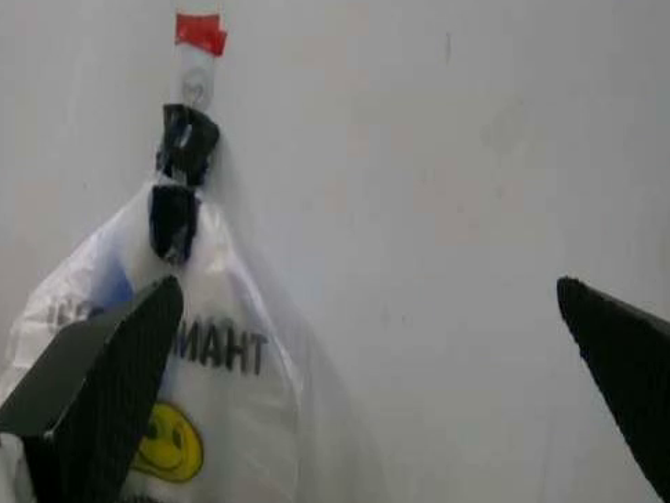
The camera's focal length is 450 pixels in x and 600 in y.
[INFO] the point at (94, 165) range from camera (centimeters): 50.6
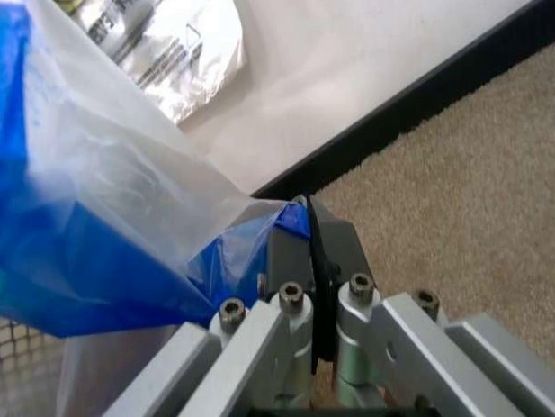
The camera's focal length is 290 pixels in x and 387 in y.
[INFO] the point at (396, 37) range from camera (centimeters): 36.7
